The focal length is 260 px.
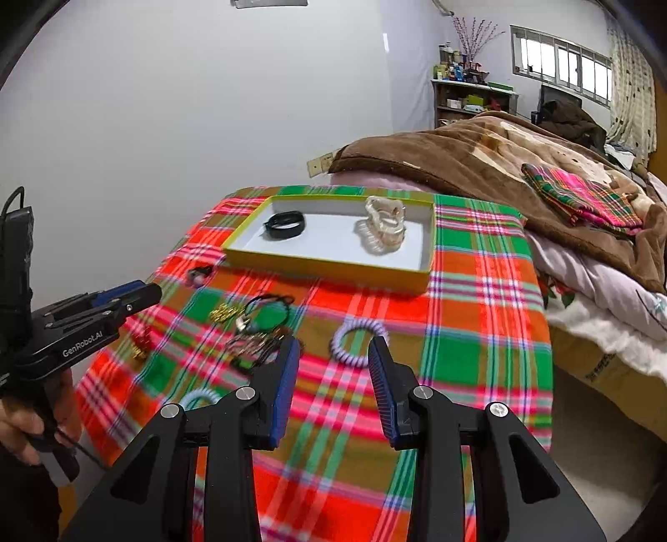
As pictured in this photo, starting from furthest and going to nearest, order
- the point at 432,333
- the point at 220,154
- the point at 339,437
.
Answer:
the point at 220,154 → the point at 432,333 → the point at 339,437

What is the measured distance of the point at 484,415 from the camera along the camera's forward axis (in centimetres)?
6.3

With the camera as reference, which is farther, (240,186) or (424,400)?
(240,186)

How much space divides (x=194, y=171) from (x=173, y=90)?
351 millimetres

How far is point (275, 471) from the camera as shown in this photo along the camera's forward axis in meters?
0.16

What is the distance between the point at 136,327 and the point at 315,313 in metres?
0.28

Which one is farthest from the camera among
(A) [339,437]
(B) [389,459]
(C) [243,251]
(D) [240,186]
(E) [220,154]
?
(D) [240,186]

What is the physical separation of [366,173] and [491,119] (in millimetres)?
1063

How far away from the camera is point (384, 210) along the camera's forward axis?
34.1cm

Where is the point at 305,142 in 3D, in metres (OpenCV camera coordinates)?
(-0.130, -0.685, 1.144)

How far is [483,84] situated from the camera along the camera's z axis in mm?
1364

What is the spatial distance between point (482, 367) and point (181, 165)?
3.441 ft

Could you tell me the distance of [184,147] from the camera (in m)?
0.75

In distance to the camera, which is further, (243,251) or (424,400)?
(243,251)

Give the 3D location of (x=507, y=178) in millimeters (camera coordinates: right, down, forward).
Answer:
(462, -267, 516)

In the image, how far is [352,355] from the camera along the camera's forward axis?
226 millimetres

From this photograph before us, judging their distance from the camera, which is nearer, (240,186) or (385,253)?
(385,253)

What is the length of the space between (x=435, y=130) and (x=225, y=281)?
2.395 ft

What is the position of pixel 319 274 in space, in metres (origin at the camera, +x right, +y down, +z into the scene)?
(-0.015, -0.007, 0.304)

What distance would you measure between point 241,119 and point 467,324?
1.07 meters

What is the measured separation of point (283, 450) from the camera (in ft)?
0.58

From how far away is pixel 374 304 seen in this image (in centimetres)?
27.2

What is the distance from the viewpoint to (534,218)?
0.38m
